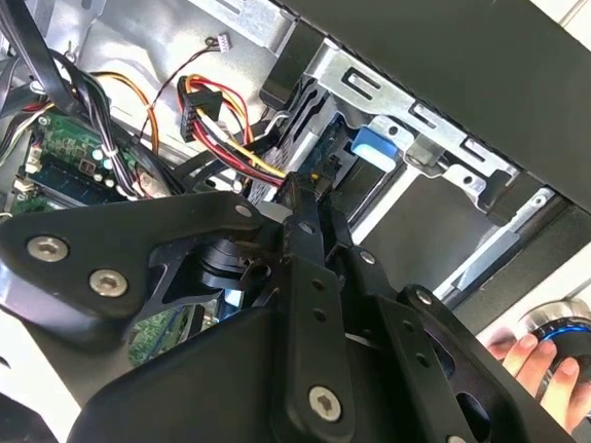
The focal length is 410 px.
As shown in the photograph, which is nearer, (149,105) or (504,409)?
(504,409)

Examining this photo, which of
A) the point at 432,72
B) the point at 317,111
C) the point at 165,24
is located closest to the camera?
the point at 432,72

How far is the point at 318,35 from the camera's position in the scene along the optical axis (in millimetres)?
119

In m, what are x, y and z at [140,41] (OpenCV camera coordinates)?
(-0.106, -0.123, 0.275)

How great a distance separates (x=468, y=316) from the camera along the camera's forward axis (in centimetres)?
16.9

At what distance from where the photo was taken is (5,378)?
6.9 centimetres

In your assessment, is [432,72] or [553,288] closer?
[432,72]

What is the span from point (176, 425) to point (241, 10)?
4.22 inches

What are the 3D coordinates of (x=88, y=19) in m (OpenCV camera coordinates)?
(-0.111, -0.109, 0.215)

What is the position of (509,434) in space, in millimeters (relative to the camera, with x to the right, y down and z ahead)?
(44, 44, 84)

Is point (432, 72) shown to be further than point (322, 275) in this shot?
Yes

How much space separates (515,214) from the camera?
0.493 feet

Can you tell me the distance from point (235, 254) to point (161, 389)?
50 millimetres

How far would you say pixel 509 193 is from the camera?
0.15 meters

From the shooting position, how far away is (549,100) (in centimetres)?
12.5

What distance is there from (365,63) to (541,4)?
225 mm

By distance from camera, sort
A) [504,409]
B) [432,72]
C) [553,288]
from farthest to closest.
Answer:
[553,288] > [432,72] > [504,409]

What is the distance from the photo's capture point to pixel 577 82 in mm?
122

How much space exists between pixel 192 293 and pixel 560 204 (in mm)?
130

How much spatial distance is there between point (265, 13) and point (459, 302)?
0.13 m

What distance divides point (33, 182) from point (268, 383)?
0.993 feet

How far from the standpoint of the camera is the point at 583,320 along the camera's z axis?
38.3cm

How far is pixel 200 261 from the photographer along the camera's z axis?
0.10 meters
